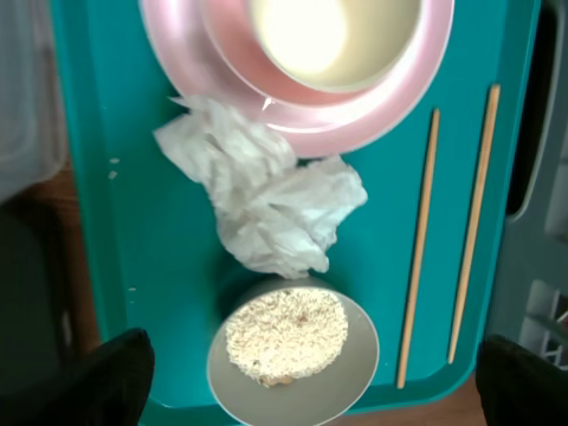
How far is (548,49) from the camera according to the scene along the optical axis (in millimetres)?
249

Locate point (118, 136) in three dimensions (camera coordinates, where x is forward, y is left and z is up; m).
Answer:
(0.257, 0.105, 0.049)

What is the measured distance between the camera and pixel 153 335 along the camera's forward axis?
0.984 feet

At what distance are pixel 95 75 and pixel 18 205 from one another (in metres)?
0.096

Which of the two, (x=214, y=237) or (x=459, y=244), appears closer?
(x=214, y=237)

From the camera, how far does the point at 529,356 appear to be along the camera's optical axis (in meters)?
0.074

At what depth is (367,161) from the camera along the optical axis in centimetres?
27.8

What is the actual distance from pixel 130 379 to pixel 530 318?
28.9cm

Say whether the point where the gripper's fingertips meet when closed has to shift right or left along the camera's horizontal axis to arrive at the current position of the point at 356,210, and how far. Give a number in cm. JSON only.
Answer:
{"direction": "right", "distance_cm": 4.8}

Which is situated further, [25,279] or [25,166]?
[25,279]

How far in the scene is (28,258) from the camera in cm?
26.7

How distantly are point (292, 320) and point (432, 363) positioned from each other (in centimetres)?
15.0

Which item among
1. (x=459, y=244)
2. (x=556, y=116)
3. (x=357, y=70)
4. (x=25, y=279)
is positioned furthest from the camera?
(x=459, y=244)

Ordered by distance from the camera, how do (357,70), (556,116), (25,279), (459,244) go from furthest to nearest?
(459,244) > (25,279) > (556,116) > (357,70)

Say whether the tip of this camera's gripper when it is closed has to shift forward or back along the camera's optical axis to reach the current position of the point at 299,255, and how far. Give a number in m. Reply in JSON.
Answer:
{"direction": "forward", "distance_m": 0.162}

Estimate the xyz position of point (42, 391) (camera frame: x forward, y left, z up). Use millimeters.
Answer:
(66, 39, -29)

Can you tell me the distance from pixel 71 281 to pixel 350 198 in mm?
202

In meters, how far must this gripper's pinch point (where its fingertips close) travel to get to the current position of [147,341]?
0.041

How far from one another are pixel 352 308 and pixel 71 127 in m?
0.220

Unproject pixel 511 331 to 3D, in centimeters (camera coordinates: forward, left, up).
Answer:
(29.1, -18.2, -9.5)

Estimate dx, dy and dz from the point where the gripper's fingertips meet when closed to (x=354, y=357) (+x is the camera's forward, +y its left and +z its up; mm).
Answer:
(199, -48, -79)

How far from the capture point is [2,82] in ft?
0.738

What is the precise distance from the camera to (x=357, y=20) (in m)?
0.237

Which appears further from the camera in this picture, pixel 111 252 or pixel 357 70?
pixel 111 252

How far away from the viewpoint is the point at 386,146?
0.276m

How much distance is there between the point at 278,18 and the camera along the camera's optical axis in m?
0.241
